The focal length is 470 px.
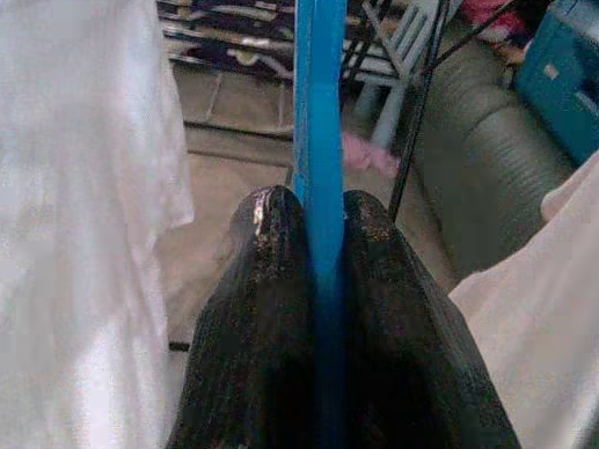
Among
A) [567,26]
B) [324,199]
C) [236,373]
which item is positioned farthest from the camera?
[567,26]

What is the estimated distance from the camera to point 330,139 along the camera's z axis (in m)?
0.08

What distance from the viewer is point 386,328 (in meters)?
0.06

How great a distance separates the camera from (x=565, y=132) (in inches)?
35.22

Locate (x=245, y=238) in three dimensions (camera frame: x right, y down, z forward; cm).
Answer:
(-0.9, 0.2, 7.3)

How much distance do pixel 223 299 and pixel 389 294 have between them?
2.3cm

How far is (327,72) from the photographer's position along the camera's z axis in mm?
83

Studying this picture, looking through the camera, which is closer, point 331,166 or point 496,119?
point 331,166

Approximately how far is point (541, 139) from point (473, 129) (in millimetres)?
164

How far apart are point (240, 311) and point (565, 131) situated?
994 millimetres

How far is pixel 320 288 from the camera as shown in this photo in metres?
0.07

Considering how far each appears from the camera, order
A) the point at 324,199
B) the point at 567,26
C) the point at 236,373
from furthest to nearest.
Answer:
the point at 567,26
the point at 324,199
the point at 236,373

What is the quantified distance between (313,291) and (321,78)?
1.52 inches

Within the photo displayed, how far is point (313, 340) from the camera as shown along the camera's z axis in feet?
0.21

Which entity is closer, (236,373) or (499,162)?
(236,373)

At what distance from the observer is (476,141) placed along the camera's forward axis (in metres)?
1.03

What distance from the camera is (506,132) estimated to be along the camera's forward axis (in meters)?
0.97

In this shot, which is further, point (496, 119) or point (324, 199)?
point (496, 119)

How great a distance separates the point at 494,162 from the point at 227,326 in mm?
999

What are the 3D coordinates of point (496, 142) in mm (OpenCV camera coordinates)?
(405, -169, 977)

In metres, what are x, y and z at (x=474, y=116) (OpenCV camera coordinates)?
(0.391, -0.243, 1.056)

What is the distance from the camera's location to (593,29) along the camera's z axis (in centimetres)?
84.5
